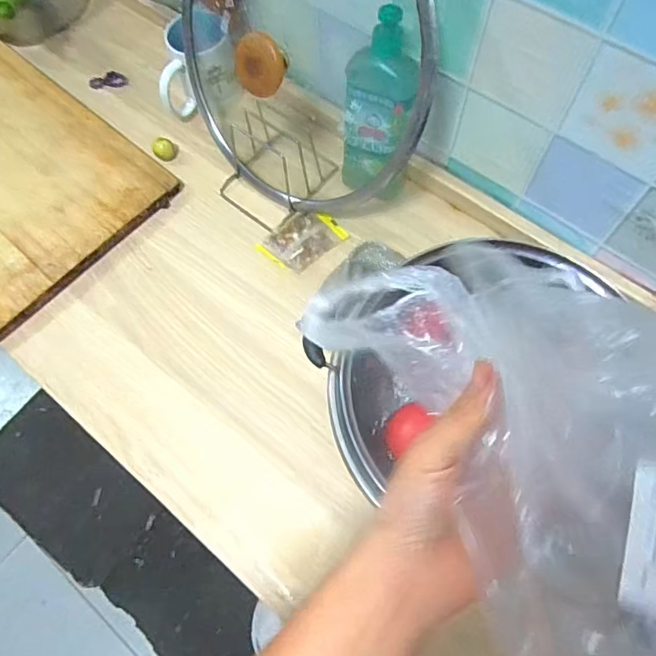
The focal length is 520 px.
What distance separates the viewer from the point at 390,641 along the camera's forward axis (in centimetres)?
22.1

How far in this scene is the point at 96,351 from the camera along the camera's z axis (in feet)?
1.936

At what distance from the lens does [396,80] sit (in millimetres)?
516

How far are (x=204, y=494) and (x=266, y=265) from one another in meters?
0.266

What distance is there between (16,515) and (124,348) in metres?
0.884

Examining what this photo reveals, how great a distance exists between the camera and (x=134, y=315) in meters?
0.610

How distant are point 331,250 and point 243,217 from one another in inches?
4.79

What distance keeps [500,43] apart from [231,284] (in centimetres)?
36.9

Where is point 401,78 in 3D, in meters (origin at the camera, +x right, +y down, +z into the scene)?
(0.073, -0.248, 0.513)

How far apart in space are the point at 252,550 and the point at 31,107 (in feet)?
2.167

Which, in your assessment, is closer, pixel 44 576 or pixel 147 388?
pixel 147 388

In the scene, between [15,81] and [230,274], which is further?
[15,81]

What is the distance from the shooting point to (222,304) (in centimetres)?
60.4

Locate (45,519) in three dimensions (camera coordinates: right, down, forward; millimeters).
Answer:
(-654, 443, 1193)

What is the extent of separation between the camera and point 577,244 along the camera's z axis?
0.574m

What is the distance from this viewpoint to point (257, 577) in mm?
483

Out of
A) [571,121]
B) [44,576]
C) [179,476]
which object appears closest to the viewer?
[571,121]

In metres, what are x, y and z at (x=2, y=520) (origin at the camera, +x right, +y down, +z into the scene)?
(-0.757, 0.447, 1.201)

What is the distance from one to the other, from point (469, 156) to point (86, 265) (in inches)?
18.56

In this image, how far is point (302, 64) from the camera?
634 mm

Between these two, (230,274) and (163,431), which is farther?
(230,274)

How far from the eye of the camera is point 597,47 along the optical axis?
16.35 inches

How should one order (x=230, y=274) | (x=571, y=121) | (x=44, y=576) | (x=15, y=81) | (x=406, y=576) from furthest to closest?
(x=44, y=576), (x=15, y=81), (x=230, y=274), (x=571, y=121), (x=406, y=576)
